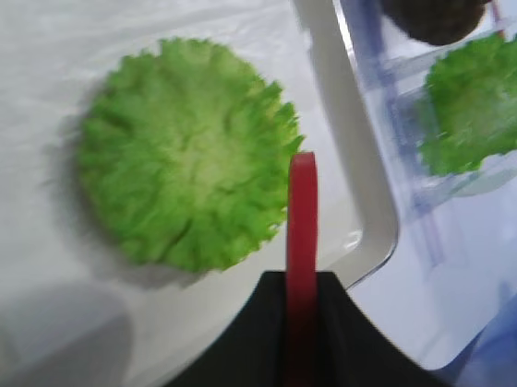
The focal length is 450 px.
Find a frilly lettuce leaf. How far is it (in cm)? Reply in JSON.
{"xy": [185, 158], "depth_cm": 22.5}
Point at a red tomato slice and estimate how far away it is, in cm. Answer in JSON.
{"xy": [302, 222], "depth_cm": 10.2}
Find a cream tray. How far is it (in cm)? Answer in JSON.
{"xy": [370, 203], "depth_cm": 31.0}
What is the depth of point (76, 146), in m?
0.215
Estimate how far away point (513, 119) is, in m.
0.316
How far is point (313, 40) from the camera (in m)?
0.292
